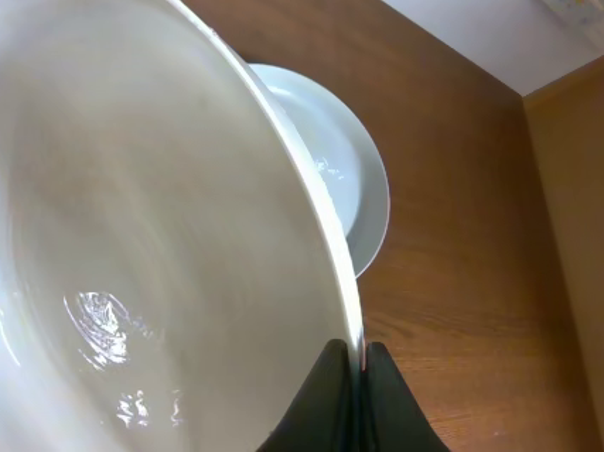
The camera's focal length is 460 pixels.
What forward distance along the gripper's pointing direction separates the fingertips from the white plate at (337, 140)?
33.1cm.
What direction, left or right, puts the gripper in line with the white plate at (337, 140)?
Left.
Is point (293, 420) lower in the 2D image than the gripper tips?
Yes.
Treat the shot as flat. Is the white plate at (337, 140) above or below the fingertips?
Above.
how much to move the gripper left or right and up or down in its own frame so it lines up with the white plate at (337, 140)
Left by 1.7cm / down by 5.7cm.
